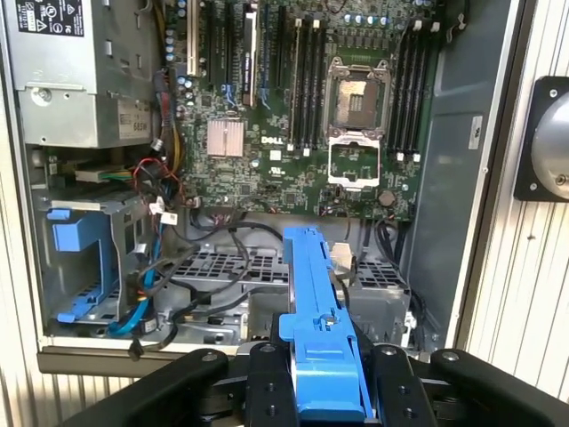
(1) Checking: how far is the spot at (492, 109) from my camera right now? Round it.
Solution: 29 cm
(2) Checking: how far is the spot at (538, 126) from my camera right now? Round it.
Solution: 46 cm
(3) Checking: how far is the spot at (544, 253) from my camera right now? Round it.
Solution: 52 cm
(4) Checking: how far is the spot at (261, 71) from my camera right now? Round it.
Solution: 42 cm
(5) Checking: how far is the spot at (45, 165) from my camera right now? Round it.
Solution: 33 cm
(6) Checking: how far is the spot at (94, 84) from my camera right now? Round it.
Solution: 29 cm
